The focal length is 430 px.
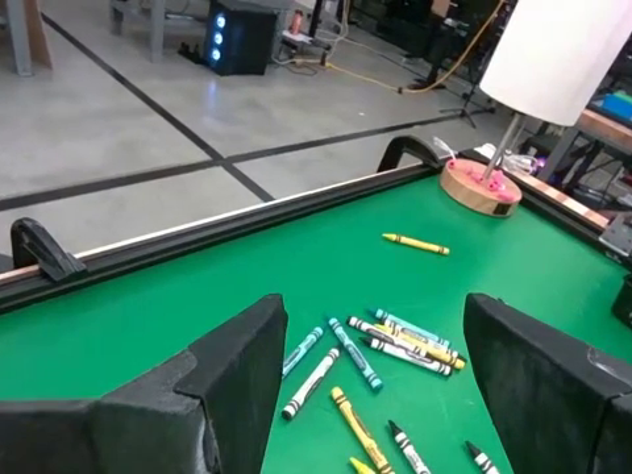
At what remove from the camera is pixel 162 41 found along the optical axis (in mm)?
2023

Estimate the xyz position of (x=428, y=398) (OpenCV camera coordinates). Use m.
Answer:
(0.090, 0.128, 0.333)

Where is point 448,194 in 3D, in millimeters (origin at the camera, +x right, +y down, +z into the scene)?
(201, -65, 639)

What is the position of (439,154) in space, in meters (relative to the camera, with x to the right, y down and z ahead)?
(0.196, -0.131, 0.671)

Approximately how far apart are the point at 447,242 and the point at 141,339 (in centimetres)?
36.9

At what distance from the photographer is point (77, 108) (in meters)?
1.524

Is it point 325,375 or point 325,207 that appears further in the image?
point 325,207

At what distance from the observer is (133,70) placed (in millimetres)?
1875

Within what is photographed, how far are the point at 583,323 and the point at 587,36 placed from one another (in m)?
0.326

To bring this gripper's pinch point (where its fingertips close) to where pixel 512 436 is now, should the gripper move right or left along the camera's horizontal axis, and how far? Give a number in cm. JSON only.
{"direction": "right", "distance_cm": 2.3}

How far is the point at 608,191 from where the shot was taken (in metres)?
2.146

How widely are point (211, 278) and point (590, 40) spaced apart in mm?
482

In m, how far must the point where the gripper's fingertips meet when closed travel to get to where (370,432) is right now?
0.221

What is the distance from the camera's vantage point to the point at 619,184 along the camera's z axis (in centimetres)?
220.4

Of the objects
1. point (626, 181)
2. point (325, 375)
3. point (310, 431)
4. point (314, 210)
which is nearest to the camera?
point (310, 431)

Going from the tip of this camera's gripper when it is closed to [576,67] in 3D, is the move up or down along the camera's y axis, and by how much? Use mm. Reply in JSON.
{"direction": "up", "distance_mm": 218}

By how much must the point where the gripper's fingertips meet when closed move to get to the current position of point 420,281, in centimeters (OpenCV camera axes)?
(9.8, 2.8, 34.6)

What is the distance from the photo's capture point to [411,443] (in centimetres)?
29.7

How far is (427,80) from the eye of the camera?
2755 mm

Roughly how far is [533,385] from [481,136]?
2.656 meters

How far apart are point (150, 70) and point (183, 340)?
190.9cm

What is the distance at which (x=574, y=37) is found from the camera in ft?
1.526

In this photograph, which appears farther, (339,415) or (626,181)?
(626,181)

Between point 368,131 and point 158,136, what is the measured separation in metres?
1.021

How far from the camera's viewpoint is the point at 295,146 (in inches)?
69.86

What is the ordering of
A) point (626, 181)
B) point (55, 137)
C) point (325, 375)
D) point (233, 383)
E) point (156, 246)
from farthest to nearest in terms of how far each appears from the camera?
point (626, 181)
point (55, 137)
point (156, 246)
point (325, 375)
point (233, 383)

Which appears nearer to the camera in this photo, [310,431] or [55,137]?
[310,431]
